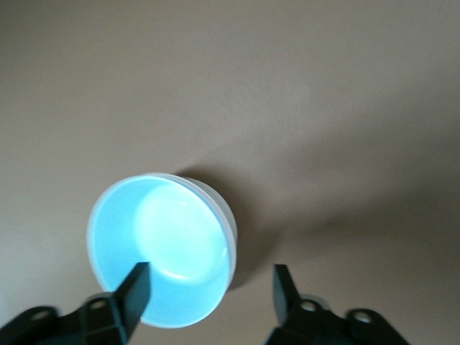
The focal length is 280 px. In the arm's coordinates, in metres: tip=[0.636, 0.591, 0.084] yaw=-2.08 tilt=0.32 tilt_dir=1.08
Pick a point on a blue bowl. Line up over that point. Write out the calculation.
Blue bowl: pixel (162, 248)
Going straight down, the gripper lands at: (240, 241)
Offset right in the image ≈ -0.083 m
Offset up in the image ≈ -0.022 m
Image right, in the arm's axes = (cos(yaw), sin(yaw)) = (cos(-2.08), sin(-2.08)) = (-0.487, -0.873)
Image up, in the arm's axes = (-sin(yaw), cos(yaw)) = (0.873, -0.487)
Move = offset right × image right + offset up × image up = -0.083 × (-0.487, -0.873) + (-0.022) × (0.873, -0.487) = (0.021, 0.083) m
New position = tip + move = (0.636, 0.591) + (0.021, 0.083) = (0.657, 0.674) m
Distance to move = √(0.021² + 0.083²) = 0.086 m
Lined up already (within 0.02 m)? 0.086 ≥ 0.02, so no
